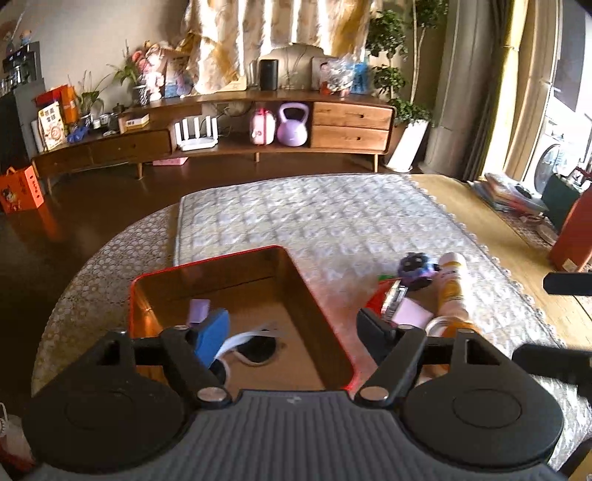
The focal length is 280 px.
So how far away from us is pixel (461, 246) in this picture?
(A) 75 centimetres
(B) 44 centimetres
B
Pixel (340, 140) or pixel (389, 265), farther from camera?
(A) pixel (389, 265)
(B) pixel (340, 140)
B
For the log: distance between pixel (389, 265) and pixel (340, 140)?
(A) 138 centimetres
(B) 93 centimetres
A
